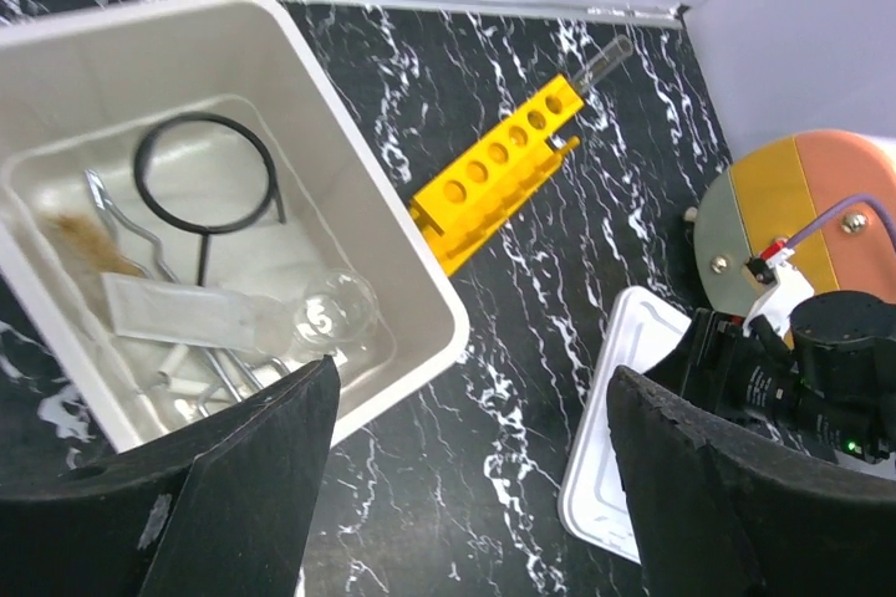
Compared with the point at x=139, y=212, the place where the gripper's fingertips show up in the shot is lower.
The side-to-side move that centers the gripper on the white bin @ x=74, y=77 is 24.7 centimeters to the left.
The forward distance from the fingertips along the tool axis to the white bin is 23.5 centimeters.
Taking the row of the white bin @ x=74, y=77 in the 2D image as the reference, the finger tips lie below it.
